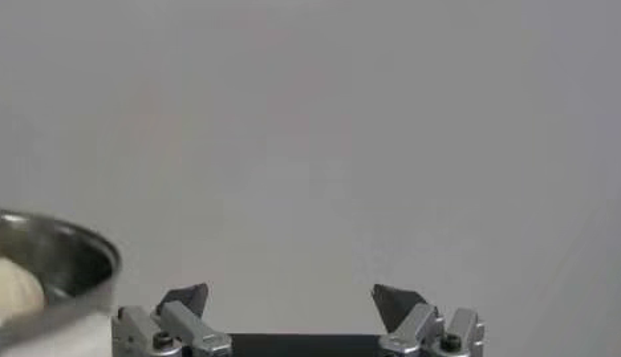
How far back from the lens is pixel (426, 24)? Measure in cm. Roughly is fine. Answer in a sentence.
The distance from the camera to pixel (426, 24) is 49 cm.
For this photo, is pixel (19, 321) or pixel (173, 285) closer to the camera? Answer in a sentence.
Of the two, pixel (19, 321) and pixel (173, 285), the one nearest the camera is pixel (19, 321).
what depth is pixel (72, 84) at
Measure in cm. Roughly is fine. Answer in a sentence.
Pixel (72, 84) is at a depth of 61 cm.
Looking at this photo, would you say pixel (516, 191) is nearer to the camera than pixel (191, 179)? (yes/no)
yes
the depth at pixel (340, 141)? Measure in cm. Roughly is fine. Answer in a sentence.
From the lens, pixel (340, 141) is about 52 cm away.
